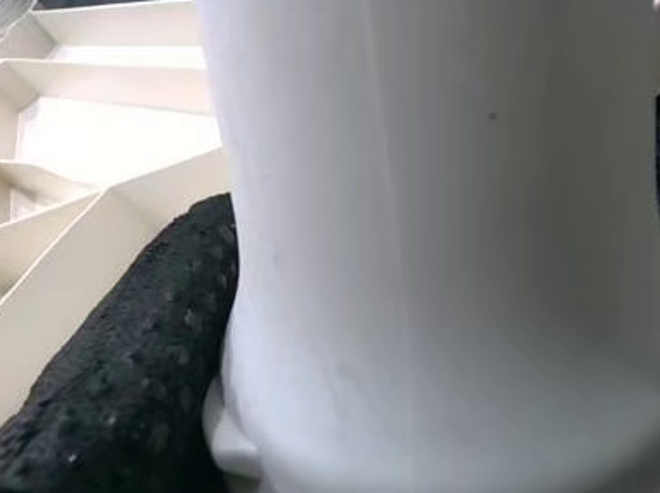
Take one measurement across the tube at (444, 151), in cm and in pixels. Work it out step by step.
Physical size ≈ 3.7 cm
Opposite edges: (233, 171), (654, 133)
Size in pixels = sqrt((654 - 233)^2 + (171 - 133)^2) = 423 px
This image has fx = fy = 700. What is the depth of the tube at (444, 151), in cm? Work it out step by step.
Depth = focal length * physical size / size in pixels = 700 * 3.7 / 423 = 6.1 cm
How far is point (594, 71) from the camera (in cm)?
5.9
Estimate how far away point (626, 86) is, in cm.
6.0
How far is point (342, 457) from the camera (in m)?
0.056
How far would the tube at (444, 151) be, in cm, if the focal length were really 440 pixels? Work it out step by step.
Depth = focal length * physical size / size in pixels = 440 * 3.7 / 423 = 3.8 cm
